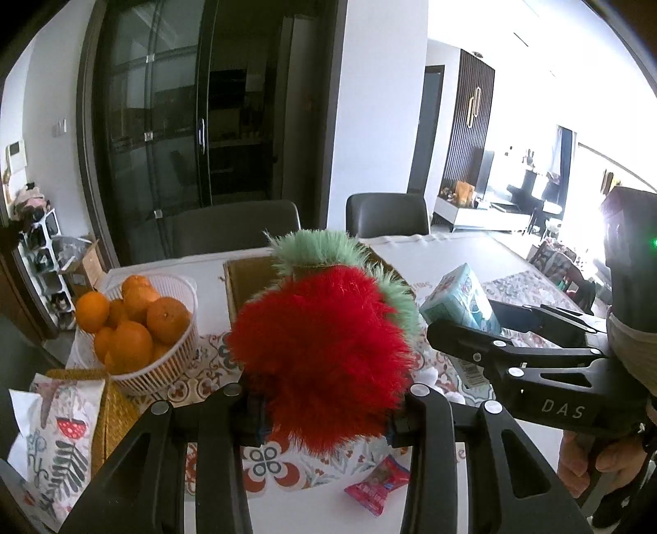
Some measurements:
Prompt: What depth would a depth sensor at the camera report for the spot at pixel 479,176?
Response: 2.63 m

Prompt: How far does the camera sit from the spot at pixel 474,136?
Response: 2.28 m

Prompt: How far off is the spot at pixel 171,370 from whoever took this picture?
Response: 0.30 m

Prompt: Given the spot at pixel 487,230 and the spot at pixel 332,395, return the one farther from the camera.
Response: The spot at pixel 487,230

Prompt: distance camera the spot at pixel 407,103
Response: 1.25 m

